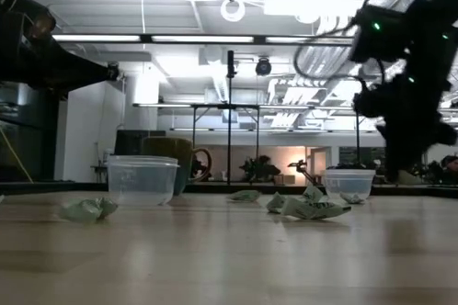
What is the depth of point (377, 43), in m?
0.391
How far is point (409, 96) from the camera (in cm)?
38.7
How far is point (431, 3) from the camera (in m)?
0.371
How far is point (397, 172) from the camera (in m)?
0.405
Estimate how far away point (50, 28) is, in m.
0.442
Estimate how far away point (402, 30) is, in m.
0.381
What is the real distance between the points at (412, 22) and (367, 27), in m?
0.072
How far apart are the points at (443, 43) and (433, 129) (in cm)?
11.3
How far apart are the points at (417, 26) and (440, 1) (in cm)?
3.5
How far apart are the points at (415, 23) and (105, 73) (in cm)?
43.2
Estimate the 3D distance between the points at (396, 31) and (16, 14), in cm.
44.8
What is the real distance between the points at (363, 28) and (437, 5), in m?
0.088
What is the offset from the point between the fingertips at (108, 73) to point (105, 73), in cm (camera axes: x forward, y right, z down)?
-1.5, 0.2, 0.3
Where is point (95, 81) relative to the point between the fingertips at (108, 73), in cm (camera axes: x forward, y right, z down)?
0.5, -2.2, 1.0
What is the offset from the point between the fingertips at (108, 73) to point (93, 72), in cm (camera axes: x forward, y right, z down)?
-2.3, -1.1, 0.3
